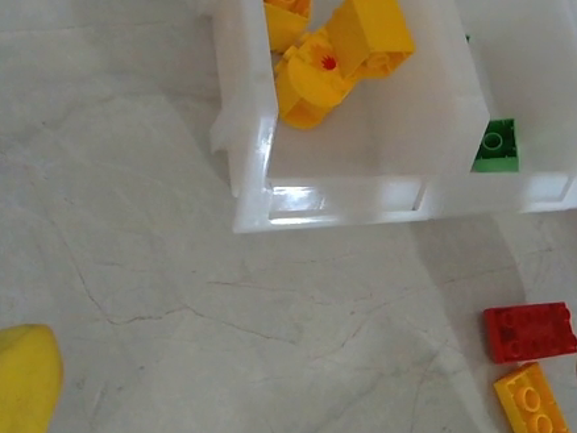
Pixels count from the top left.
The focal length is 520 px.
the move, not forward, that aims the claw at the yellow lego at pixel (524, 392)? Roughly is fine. Move 12 centimeters right and 18 centimeters down to align with the yellow lego at pixel (524, 392).
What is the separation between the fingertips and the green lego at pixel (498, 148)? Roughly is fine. roughly 29 centimeters
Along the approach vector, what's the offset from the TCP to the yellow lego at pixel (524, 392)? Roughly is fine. 14 centimeters along the approach axis.
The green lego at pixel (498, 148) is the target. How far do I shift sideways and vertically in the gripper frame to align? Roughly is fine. To line the gripper up with the green lego at pixel (498, 148) in its own frame, it should move 13 centimeters right and 8 centimeters down.
